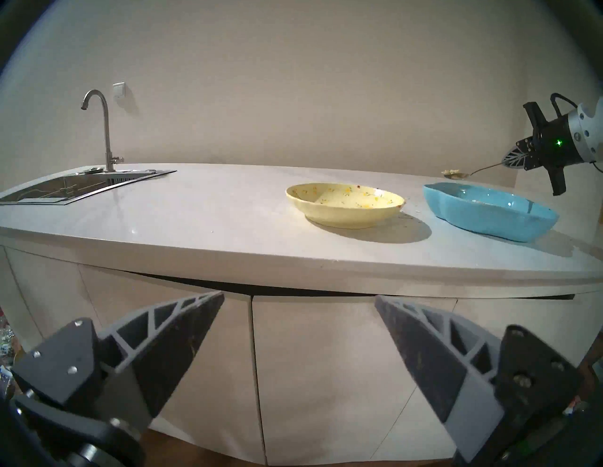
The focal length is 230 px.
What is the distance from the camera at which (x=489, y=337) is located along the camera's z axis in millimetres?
62

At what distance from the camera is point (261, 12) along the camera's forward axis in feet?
2.85

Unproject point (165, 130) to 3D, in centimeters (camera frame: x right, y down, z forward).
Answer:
(-69.1, -52.6, 109.5)

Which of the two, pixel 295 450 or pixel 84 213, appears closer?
pixel 84 213

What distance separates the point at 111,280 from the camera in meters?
0.27

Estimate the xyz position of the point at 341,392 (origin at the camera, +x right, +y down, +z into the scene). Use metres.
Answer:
(0.056, 0.214, 0.285)

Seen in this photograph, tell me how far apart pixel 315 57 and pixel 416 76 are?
0.47 metres

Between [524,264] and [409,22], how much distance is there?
1.20 meters

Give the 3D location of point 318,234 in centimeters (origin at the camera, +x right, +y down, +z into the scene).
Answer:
(2.4, 0.3, 29.1)

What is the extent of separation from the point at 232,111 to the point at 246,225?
0.97 meters

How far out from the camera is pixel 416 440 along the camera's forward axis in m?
0.33

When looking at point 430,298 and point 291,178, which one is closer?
point 430,298

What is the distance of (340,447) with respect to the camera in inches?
13.46

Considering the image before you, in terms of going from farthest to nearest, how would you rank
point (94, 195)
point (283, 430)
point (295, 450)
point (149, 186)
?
point (149, 186) > point (94, 195) > point (295, 450) > point (283, 430)

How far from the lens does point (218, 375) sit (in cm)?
29.2

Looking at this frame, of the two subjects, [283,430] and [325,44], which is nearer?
[283,430]

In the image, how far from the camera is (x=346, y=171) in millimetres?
956

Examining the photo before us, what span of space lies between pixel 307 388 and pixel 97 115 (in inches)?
64.37

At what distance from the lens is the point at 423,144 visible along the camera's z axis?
1066mm

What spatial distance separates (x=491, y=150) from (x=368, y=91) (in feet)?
2.38

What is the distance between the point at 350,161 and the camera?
1118 millimetres

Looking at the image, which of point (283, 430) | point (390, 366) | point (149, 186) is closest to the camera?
point (390, 366)

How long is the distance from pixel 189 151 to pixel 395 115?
103.5 cm
